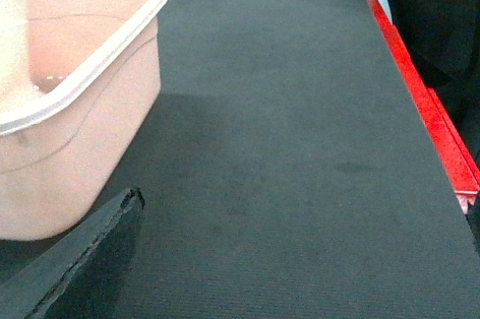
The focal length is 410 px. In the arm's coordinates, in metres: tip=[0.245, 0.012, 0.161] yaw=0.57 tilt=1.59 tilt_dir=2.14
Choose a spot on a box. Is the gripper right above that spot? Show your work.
Box: pixel (47, 130)
Going straight down, the gripper lands: below the picture
Offset right in the picture ~ -0.165 m
Offset up in the picture ~ 0.163 m
Picture right, in the arm's axes = (cos(yaw), sin(yaw)) = (cos(0.57), sin(0.57)) = (0.842, 0.540)
Picture up, in the arm's axes = (-sin(yaw), cos(yaw)) = (-0.540, 0.842)
Move = offset right * picture right + offset up * picture up = -0.165 * (0.842, 0.540) + 0.163 * (-0.540, 0.842) = (-0.227, 0.048) m
Target = tip + move = (0.245, 0.012) + (-0.227, 0.048) = (0.018, 0.060) m
Length of the move = sqrt((-0.227)**2 + 0.048**2) = 0.232 m
Lined up (within 0.02 m)? 0.232 >= 0.02, so no
